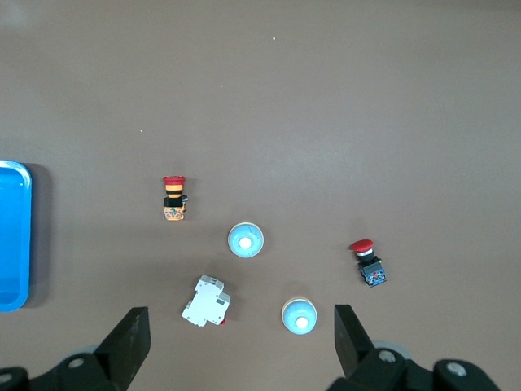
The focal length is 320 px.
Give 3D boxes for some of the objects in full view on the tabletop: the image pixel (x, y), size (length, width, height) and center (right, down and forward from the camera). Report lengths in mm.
red emergency stop button: [361, 246], [34, 16, 31], [182, 90, 563] mm

